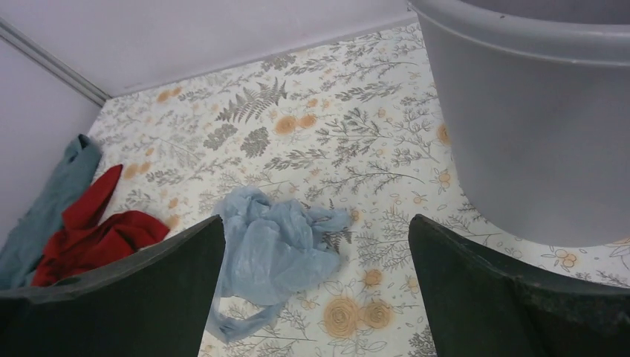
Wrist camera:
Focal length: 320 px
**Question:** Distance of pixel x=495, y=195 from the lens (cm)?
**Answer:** 27.1 centimetres

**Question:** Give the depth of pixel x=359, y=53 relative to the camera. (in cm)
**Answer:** 55.0 centimetres

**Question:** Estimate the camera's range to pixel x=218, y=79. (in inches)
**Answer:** 27.0 inches

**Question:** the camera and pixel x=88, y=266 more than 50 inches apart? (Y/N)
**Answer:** N

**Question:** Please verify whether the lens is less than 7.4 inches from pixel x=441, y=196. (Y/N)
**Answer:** N

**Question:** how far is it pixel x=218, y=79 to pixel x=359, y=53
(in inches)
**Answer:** 12.4 inches

